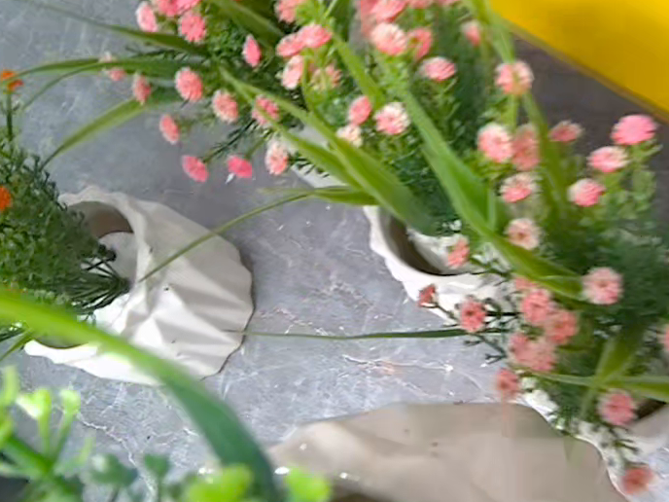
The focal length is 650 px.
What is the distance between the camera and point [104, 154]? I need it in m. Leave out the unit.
0.512

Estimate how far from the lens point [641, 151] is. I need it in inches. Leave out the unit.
6.5

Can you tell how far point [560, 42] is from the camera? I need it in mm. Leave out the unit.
368

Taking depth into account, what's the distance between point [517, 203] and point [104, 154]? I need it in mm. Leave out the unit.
371

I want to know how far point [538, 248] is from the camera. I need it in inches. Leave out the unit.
7.6

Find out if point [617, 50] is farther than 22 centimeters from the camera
Yes

